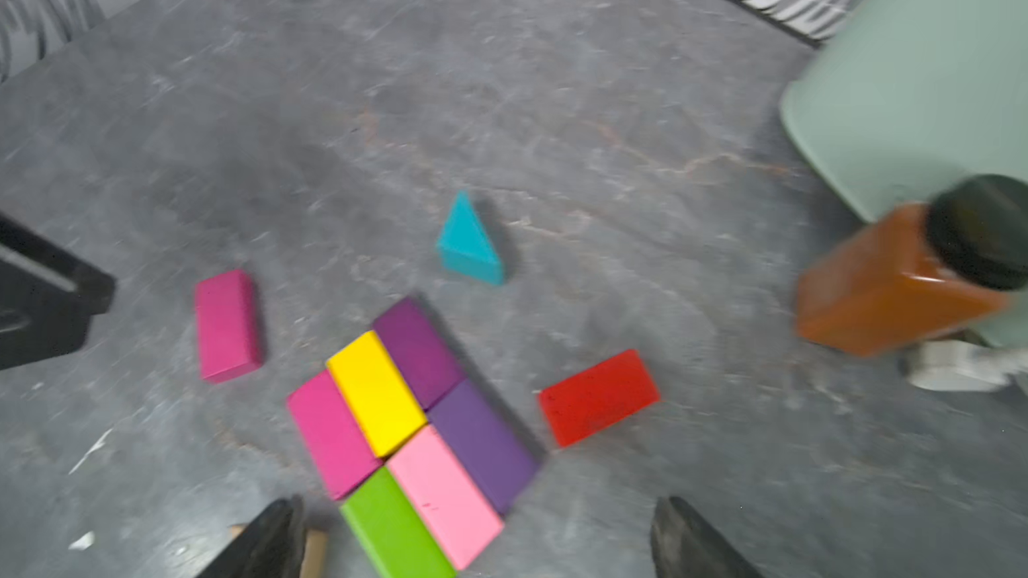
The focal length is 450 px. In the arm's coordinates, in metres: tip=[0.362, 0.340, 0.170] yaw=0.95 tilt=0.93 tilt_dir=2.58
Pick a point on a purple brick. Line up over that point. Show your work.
Purple brick: at (475, 432)
Where the gripper would land: (500, 512)
Offset right in the picture ≈ -0.013 m
Offset up in the picture ≈ 0.035 m
Picture right, in the arm's axes = (cos(yaw), sin(yaw)) = (cos(0.95), sin(0.95)) = (0.582, 0.813)
Picture up, in the arm's axes = (-sin(yaw), cos(yaw)) = (-0.813, 0.582)
Move = offset right · picture right + offset up · picture up = -0.013 · (0.582, 0.813) + 0.035 · (-0.813, 0.582) = (-0.036, 0.010) m
Target = tip + move = (0.362, 0.340) + (-0.036, 0.010) = (0.326, 0.350) m
Distance to move = √((-0.036)² + 0.010²) = 0.037 m
Lined up before the move (within 0.02 m)? 0.037 ≥ 0.02, so no
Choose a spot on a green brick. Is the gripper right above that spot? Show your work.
Green brick: at (401, 547)
Where the gripper would land: (500, 512)
Offset right in the picture ≈ -0.048 m
Offset up in the picture ≈ -0.015 m
Picture right, in the arm's axes = (cos(yaw), sin(yaw)) = (cos(0.95), sin(0.95)) = (0.582, 0.813)
Picture up, in the arm's axes = (-sin(yaw), cos(yaw)) = (-0.813, 0.582)
Move = offset right · picture right + offset up · picture up = -0.048 · (0.582, 0.813) + (-0.015) · (-0.813, 0.582) = (-0.016, -0.048) m
Target = tip + move = (0.362, 0.340) + (-0.016, -0.048) = (0.346, 0.292) m
Distance to move = √((-0.016)² + (-0.048)²) = 0.051 m
Lined up (within 0.02 m)? 0.051 ≥ 0.02, so no
